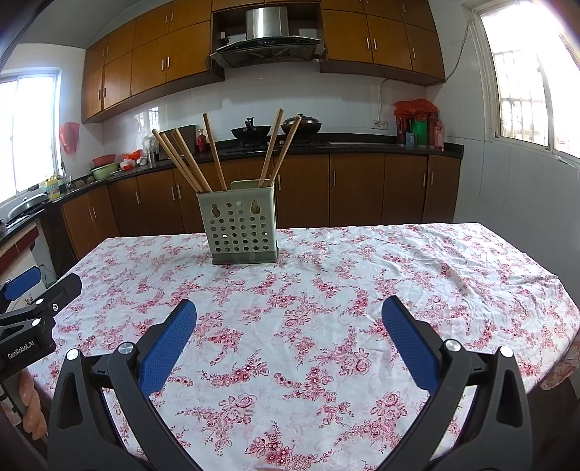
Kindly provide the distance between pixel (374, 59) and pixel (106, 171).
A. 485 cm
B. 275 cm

B.

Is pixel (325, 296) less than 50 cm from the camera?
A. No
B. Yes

B.

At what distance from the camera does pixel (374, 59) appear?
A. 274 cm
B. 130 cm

B.

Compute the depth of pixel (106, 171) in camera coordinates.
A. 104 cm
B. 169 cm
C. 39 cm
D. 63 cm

B.

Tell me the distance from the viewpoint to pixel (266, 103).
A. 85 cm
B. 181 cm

B.

